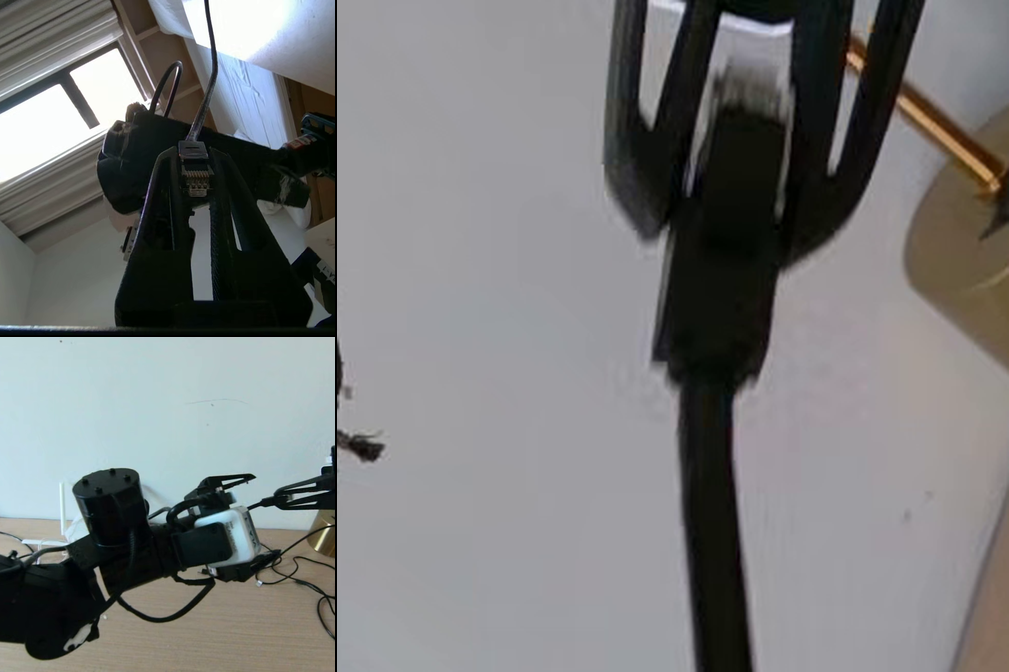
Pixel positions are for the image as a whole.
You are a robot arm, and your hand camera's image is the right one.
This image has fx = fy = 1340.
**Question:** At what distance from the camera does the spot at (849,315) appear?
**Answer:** 59.9 centimeters.

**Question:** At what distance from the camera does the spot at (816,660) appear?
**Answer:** 53.7 centimeters.

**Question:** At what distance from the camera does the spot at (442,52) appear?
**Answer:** 52.7 centimeters.

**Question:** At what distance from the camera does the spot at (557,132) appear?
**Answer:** 54.4 centimeters.

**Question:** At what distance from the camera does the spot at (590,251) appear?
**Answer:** 53.6 centimeters.

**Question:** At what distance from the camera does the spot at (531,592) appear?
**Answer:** 48.0 centimeters.

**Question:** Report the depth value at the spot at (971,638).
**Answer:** 57.4 centimeters.

